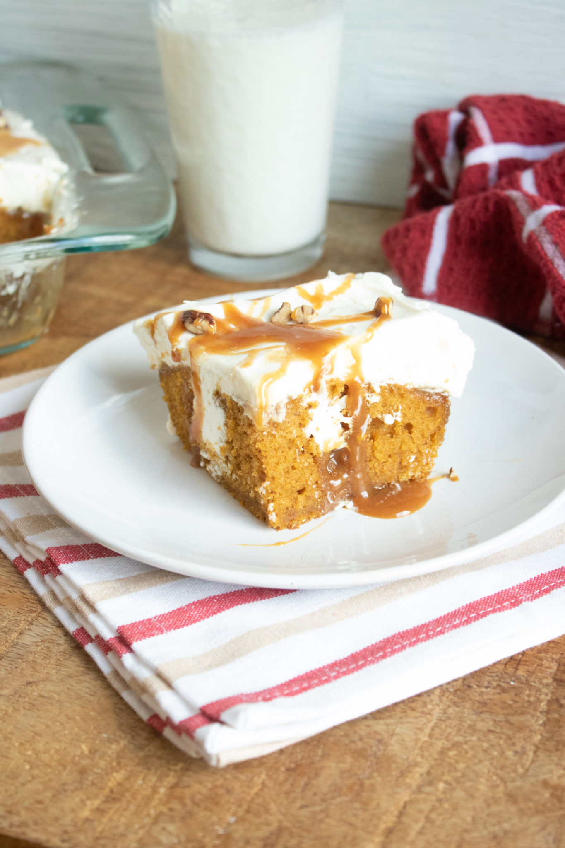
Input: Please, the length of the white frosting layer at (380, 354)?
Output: about 98 mm
